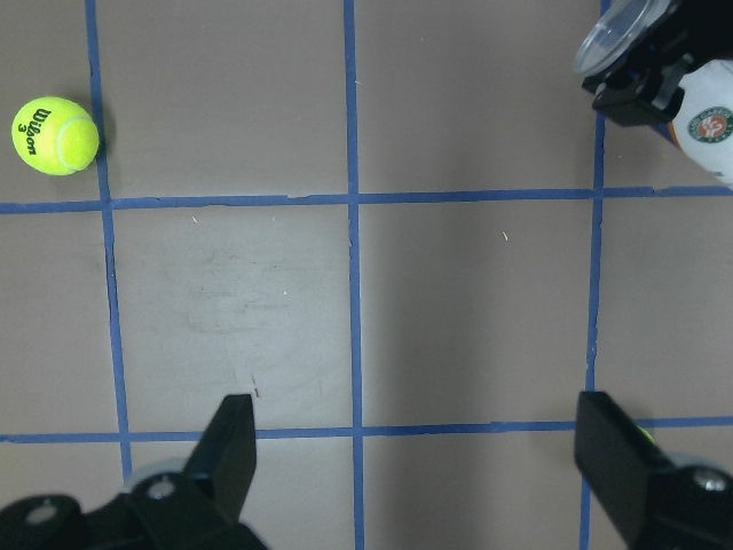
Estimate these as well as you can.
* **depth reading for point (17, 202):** 51cm
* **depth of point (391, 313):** 54cm
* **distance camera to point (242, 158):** 51cm
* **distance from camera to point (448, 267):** 53cm
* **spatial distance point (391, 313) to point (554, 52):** 29cm
